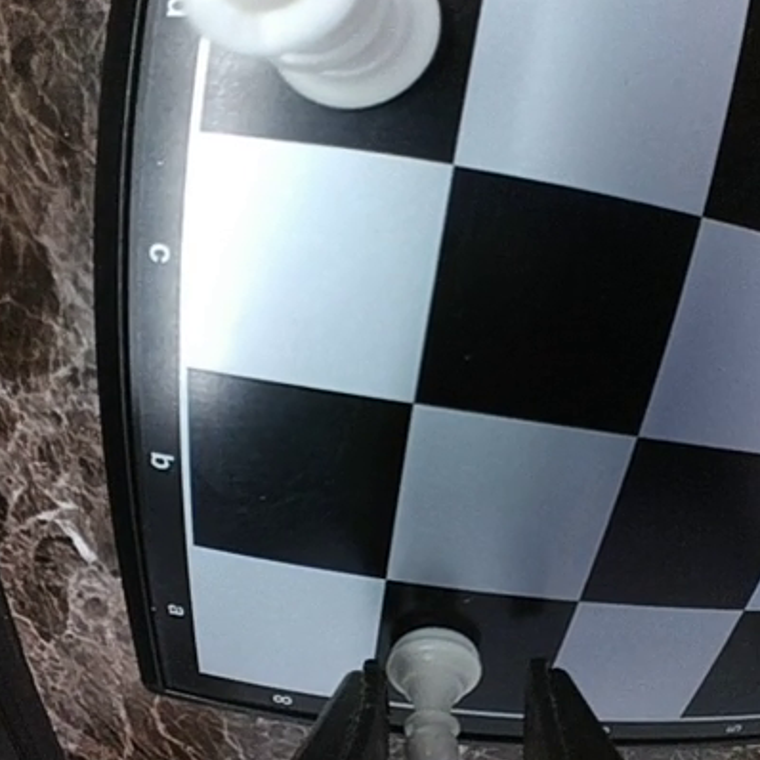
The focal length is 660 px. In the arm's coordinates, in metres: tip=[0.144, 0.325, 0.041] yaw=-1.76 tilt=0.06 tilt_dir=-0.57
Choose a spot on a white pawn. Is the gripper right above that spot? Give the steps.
White pawn: pixel (430, 661)
Spot straight below the gripper: (456, 698)
Gap right in the picture: about -0.004 m
Gap up in the picture: about 0.002 m
Picture right, in the arm's axes = (cos(yaw), sin(yaw)) = (cos(-1.76), sin(-1.76)) = (-0.188, -0.982)
Picture up, in the arm's axes = (-sin(yaw), cos(yaw)) = (0.982, -0.188)
Move = gap right * picture right + gap up * picture up = -0.004 * (-0.188, -0.982) + 0.002 * (0.982, -0.188) = (0.003, 0.004) m
New position = tip + move = (0.144, 0.325) + (0.003, 0.004) = (0.147, 0.329) m
Distance to move = sqrt(0.003^2 + 0.004^2) = 0.005 m
Lined up (within 0.02 m)? 0.005 < 0.02, so yes
